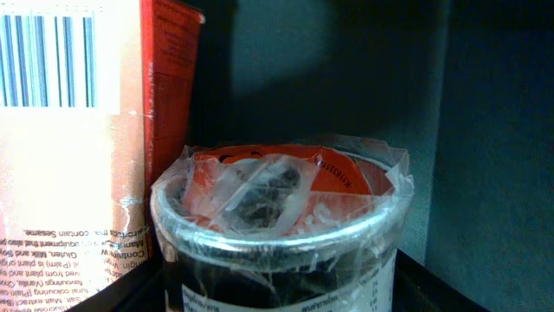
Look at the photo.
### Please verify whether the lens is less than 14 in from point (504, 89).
Yes.

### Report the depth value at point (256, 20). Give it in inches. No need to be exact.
Estimated at 5 in.

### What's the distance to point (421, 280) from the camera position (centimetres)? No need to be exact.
Roughly 7 cm.

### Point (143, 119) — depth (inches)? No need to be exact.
It's about 3 in away.

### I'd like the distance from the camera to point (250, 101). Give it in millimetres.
Point (250, 101) sits about 126 mm away.

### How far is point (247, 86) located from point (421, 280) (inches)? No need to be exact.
Approximately 4 in.

